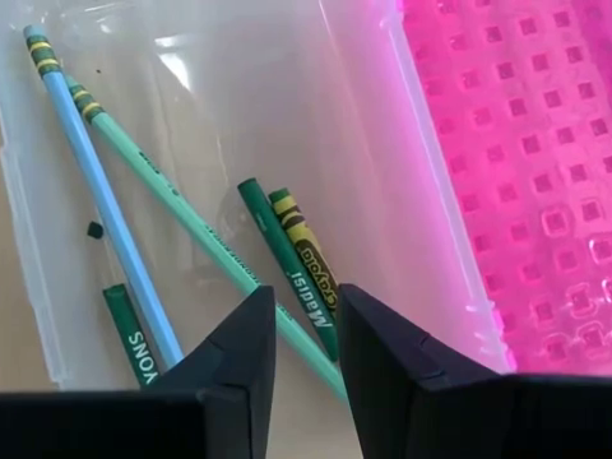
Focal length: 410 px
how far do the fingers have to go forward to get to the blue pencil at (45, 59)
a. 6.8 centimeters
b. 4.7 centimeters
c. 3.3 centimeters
a
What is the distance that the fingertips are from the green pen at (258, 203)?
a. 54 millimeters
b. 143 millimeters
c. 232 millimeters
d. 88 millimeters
a
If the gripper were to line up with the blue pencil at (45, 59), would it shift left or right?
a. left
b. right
a
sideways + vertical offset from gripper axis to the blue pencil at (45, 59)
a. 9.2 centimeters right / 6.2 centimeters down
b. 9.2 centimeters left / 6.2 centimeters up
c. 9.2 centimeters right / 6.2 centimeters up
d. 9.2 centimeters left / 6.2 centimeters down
b
